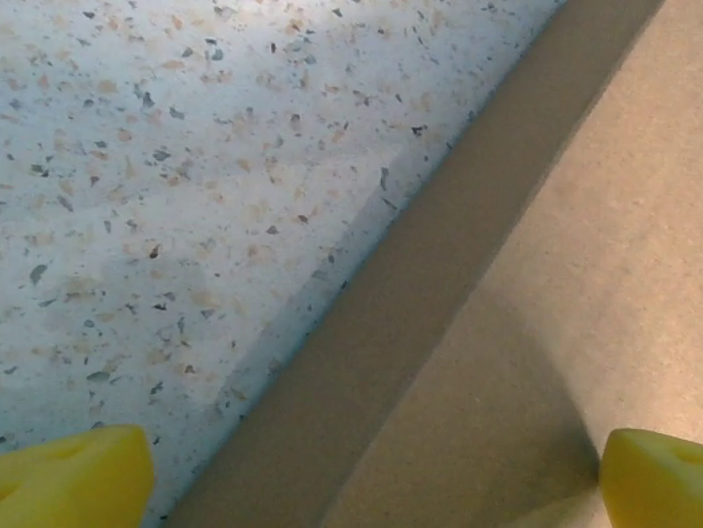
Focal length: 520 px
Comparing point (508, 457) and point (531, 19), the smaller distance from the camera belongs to point (508, 457).
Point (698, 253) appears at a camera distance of 0.107 metres.
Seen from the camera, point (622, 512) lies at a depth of 0.085 metres.
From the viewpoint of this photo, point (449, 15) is 0.156 metres away.
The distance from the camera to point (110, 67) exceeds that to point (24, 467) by 0.045 metres.
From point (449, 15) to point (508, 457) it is 0.128 metres.
